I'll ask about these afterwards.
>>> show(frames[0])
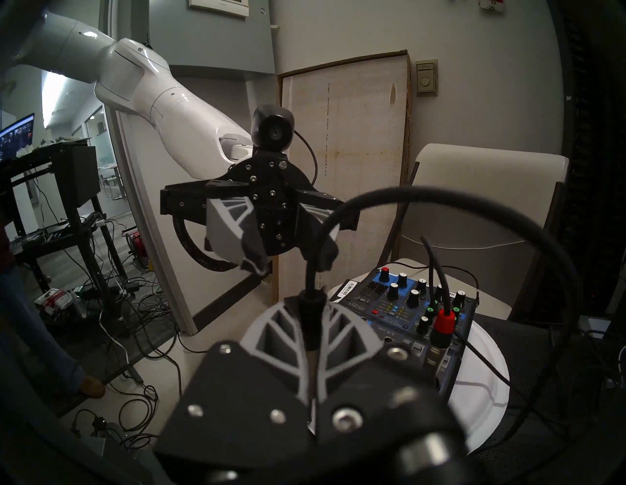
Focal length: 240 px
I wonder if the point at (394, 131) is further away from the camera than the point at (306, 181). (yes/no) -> Yes
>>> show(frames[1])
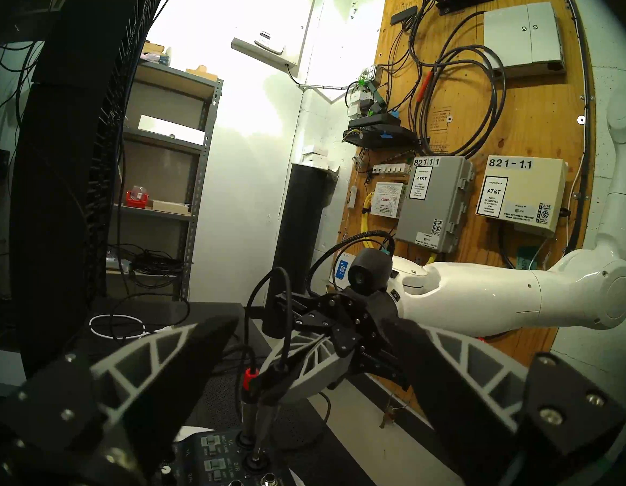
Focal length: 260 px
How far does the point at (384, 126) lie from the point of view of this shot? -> About 117.0 centimetres
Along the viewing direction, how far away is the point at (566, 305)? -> About 30.6 centimetres
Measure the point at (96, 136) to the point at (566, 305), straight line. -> About 78.5 centimetres
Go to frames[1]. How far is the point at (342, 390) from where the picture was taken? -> About 138.2 centimetres
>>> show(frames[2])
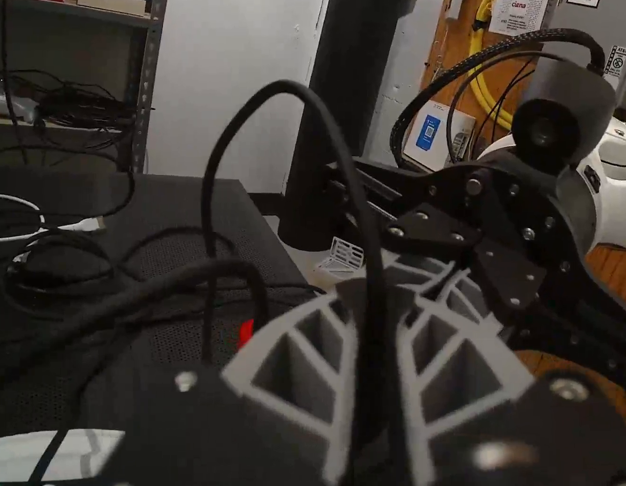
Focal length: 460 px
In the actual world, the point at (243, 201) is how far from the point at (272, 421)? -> About 49.1 centimetres
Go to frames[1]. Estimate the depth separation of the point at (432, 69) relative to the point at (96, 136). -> About 77.5 centimetres
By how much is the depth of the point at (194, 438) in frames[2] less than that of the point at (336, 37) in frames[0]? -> 89.4 centimetres
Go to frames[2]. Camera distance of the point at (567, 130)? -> About 19.2 centimetres
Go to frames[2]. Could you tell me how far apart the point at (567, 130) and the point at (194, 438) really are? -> About 19.6 centimetres
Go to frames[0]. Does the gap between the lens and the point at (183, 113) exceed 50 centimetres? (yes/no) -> No
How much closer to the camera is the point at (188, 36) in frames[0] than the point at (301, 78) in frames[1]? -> 113.5 centimetres
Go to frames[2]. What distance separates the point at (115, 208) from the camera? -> About 45.8 centimetres
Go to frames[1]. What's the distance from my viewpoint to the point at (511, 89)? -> About 89.5 centimetres
